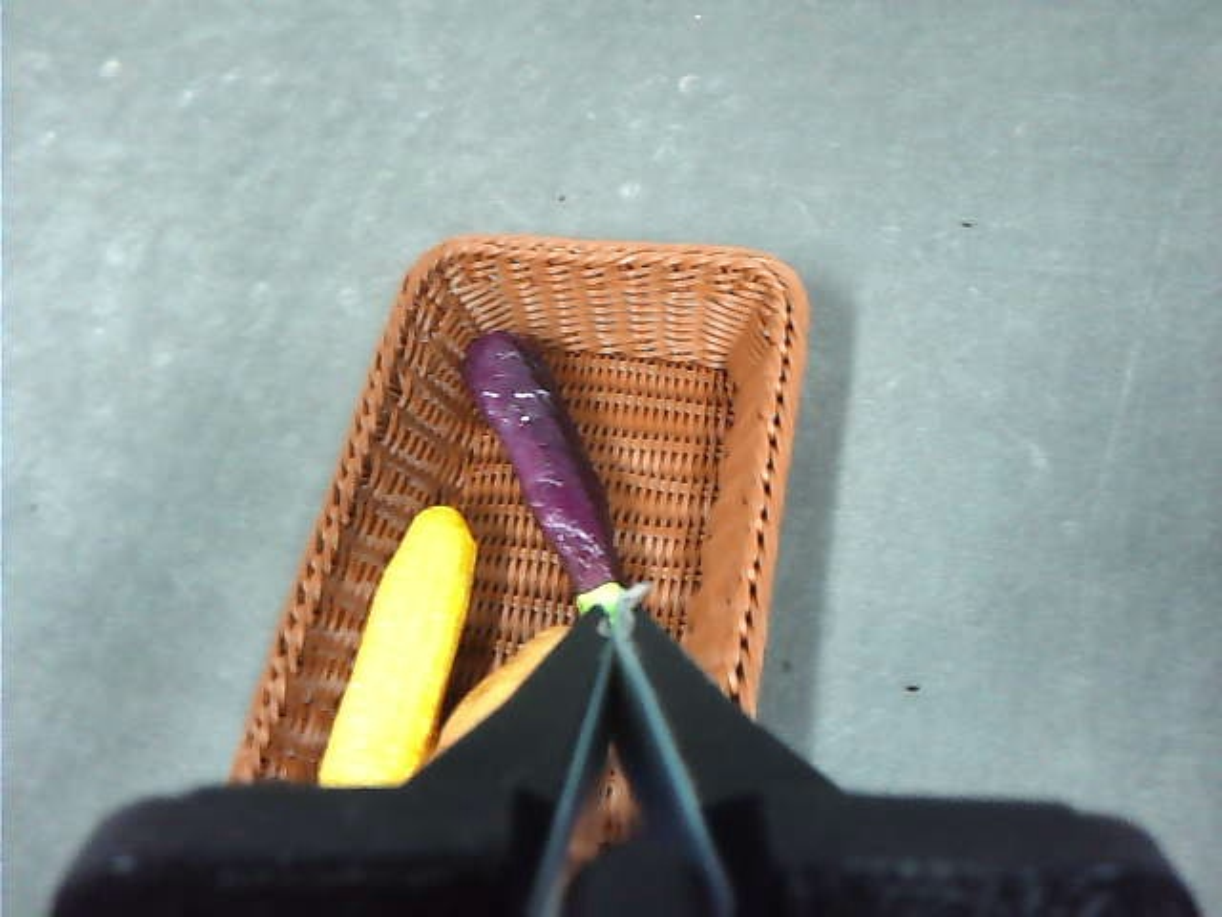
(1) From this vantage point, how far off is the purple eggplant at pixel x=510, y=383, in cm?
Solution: Roughly 39.4 cm.
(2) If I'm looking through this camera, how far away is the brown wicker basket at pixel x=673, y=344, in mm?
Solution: Roughly 429 mm.
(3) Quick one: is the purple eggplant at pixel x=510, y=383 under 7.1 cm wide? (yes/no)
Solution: Yes.
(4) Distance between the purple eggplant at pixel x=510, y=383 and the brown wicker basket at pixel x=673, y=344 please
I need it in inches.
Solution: Roughly 3.4 in.
